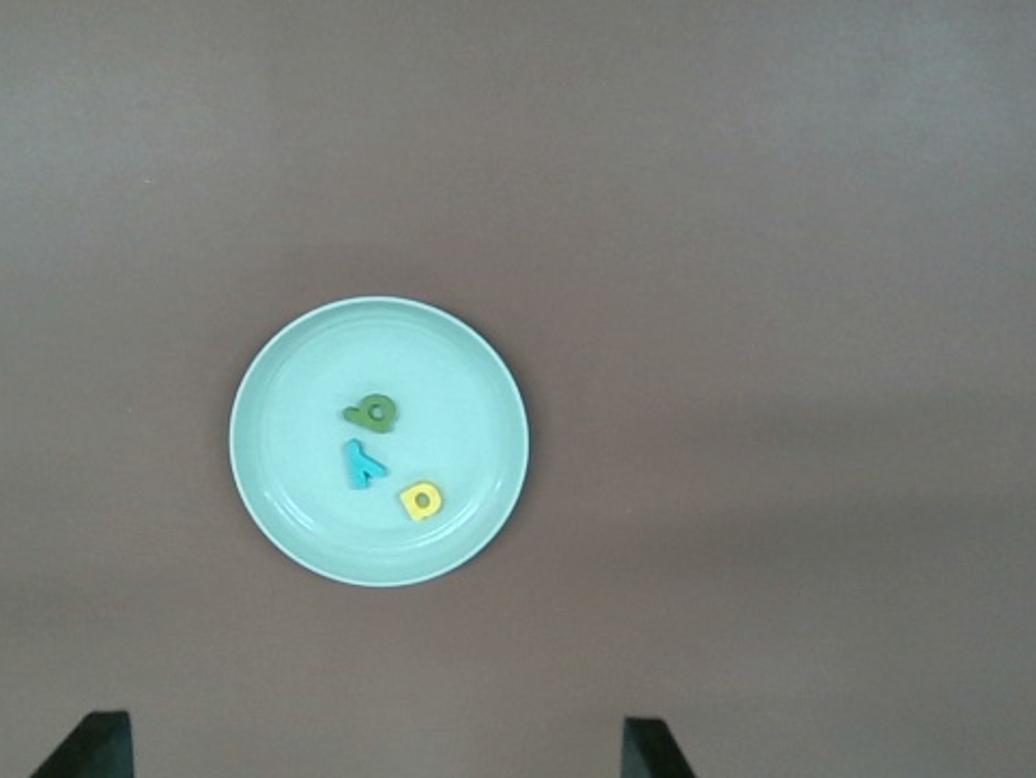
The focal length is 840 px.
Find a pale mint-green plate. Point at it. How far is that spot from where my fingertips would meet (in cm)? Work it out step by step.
Where the fingertips would meet: at (384, 736), depth ~ 16.4 cm
Pale mint-green plate: at (456, 439), depth ~ 57.3 cm
Forward = object depth - fingertip depth = 57.3 - 16.4 = 40.9 cm
Right of the fingertips ~ 2.3 cm
Down from the fingertips ~ -5.5 cm
Total distance = sqrt(forward**2 + right**2 + down**2) = sqrt(40.9**2 + 2.3**2 + (-5.5)**2) = 41.3 cm
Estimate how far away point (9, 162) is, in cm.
53.7
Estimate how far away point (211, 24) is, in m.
0.52
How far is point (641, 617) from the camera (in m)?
0.61
